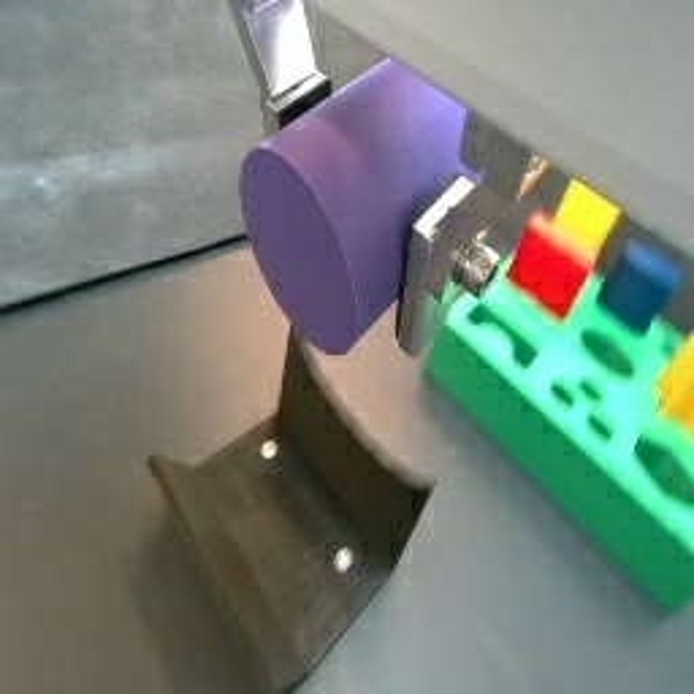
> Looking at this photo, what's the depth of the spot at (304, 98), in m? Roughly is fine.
0.15 meters
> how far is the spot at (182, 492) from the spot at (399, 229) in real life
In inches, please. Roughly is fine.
7 inches
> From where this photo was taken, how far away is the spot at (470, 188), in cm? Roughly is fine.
11 centimeters
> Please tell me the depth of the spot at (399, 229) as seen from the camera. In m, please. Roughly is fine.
0.13 meters
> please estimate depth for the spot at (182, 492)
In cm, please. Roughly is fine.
24 centimeters
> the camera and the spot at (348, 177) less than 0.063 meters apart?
no
